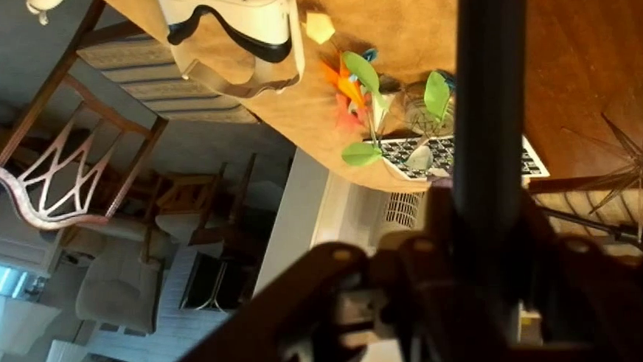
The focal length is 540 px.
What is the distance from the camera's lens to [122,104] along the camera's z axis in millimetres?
2089

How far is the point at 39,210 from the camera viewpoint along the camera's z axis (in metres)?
1.681

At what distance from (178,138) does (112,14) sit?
121.4 centimetres

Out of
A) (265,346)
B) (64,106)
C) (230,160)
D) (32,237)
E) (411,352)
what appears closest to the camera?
(265,346)

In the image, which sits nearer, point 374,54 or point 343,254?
point 343,254

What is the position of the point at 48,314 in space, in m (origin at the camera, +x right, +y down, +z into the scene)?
(-1.780, 0.874, 3.788)

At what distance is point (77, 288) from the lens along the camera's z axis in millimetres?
3912

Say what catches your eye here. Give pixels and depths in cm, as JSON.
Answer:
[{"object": "long black pole", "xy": [491, 66], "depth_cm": 13.0}]

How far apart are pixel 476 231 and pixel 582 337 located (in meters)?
0.043

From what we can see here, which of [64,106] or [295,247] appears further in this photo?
[64,106]

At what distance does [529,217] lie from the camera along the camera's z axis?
13.9 centimetres

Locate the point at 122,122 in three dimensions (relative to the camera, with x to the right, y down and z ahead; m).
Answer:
(-0.635, -0.189, 1.808)

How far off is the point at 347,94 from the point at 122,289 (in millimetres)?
3262

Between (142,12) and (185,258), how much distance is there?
3.316 metres

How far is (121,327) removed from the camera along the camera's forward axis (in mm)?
4095

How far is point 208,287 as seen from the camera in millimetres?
3615

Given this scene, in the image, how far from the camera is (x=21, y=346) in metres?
3.763

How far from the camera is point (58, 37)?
2.350 metres
